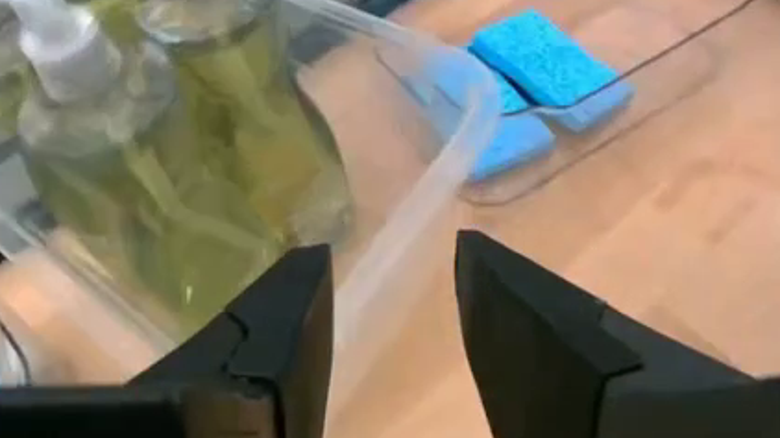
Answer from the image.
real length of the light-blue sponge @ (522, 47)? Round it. about 11 cm
